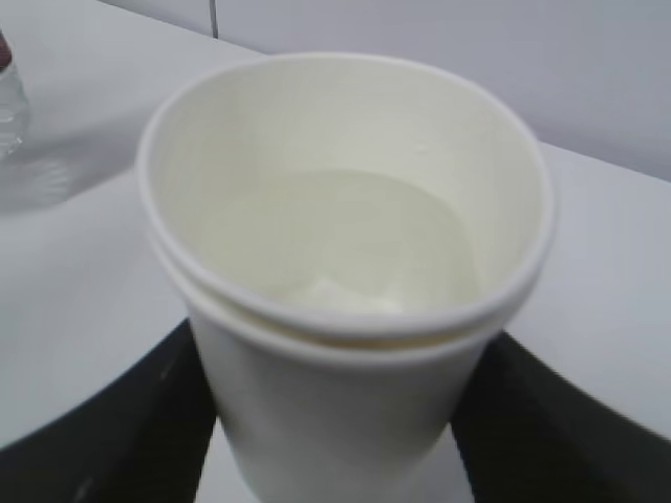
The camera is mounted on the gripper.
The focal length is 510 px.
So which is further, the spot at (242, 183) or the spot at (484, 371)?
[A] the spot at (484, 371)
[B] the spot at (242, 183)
[B] the spot at (242, 183)

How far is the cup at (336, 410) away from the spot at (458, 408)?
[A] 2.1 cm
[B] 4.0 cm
[B] 4.0 cm

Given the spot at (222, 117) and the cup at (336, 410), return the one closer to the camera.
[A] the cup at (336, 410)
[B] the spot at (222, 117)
[A] the cup at (336, 410)

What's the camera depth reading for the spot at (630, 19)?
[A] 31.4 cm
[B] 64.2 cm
[A] 31.4 cm

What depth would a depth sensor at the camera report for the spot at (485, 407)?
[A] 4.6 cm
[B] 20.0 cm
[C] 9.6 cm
[C] 9.6 cm

